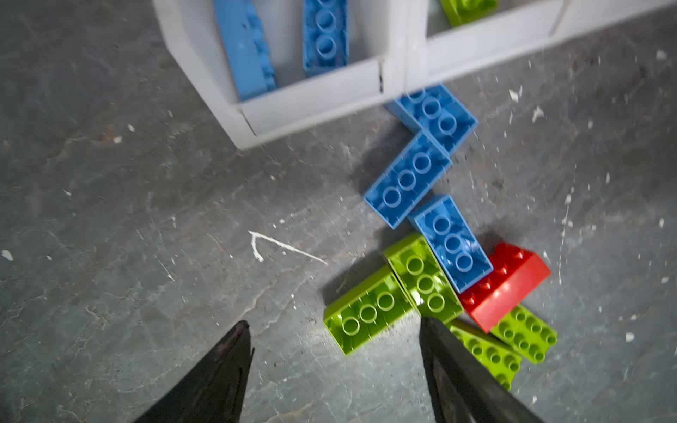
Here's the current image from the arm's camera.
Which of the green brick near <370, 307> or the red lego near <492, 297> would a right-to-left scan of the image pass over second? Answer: the green brick
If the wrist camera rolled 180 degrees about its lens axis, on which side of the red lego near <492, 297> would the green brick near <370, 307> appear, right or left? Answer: right
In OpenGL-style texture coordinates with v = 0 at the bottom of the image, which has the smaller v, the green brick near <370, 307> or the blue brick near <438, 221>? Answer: the green brick
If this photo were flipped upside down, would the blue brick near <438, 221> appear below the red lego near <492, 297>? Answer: yes
